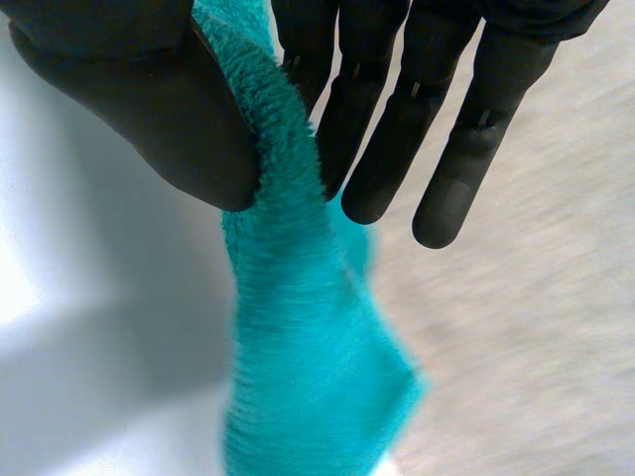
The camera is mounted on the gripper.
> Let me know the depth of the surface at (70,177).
30.7 cm or so.
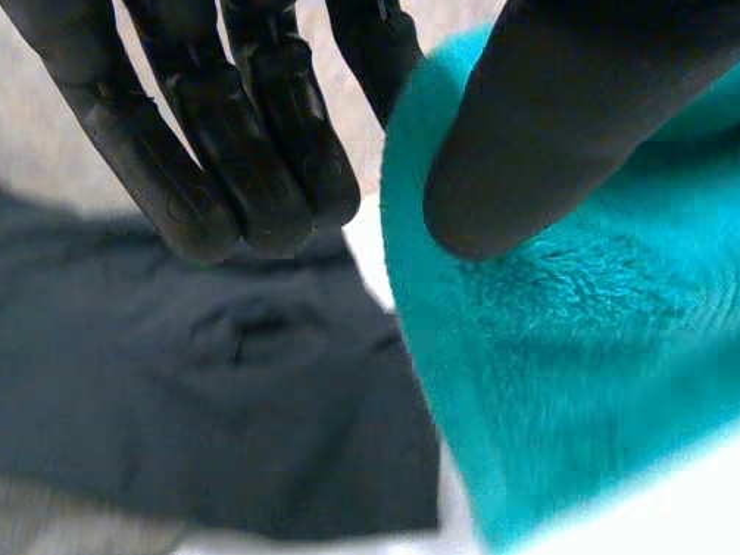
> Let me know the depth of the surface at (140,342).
32.6 cm or so.
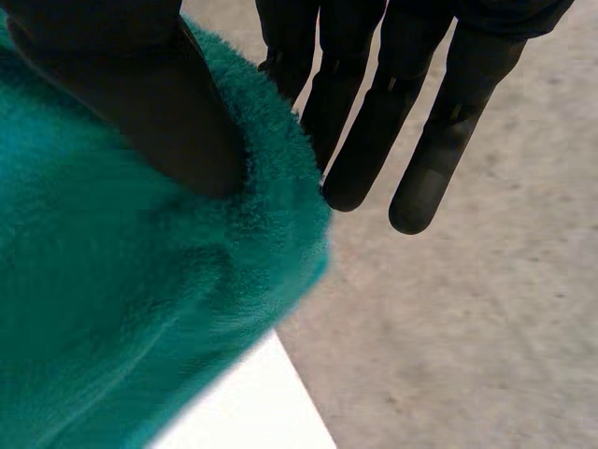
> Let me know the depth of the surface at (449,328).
49.7 cm or so.
